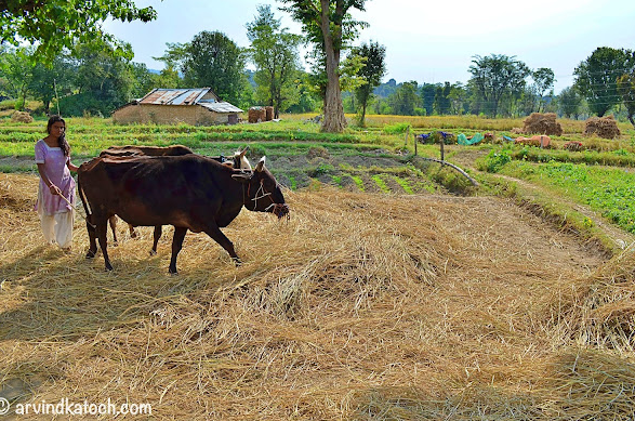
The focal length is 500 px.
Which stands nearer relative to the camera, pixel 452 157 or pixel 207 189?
pixel 207 189

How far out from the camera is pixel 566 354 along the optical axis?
4.06 meters

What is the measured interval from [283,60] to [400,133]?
363 inches

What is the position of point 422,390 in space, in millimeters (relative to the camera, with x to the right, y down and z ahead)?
(758, 1298, 3607)

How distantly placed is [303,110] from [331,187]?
1234 cm

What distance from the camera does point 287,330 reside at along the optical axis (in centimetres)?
440

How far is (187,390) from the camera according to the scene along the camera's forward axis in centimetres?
365

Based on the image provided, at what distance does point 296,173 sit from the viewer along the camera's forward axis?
12288mm

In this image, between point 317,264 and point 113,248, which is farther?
point 113,248

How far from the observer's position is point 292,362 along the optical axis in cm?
401

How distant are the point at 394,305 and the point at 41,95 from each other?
18.8 m

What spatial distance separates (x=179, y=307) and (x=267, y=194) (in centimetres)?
162

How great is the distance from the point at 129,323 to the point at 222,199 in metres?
1.69

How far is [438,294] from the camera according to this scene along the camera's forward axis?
534cm

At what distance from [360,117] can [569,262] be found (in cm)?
2159

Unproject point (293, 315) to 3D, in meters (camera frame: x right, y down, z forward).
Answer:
(-0.23, 1.00, 4.75)

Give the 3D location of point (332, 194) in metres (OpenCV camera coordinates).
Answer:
(0.30, -0.32, 9.75)

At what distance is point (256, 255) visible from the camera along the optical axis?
5.65 metres

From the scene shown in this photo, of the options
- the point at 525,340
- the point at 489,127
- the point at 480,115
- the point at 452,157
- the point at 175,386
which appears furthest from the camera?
the point at 480,115

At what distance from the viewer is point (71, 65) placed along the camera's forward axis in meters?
17.1

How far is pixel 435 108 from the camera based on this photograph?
42605 mm

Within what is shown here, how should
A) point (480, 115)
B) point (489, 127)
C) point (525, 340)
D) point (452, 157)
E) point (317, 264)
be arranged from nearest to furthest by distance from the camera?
point (525, 340)
point (317, 264)
point (452, 157)
point (489, 127)
point (480, 115)

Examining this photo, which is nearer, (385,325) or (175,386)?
(175,386)
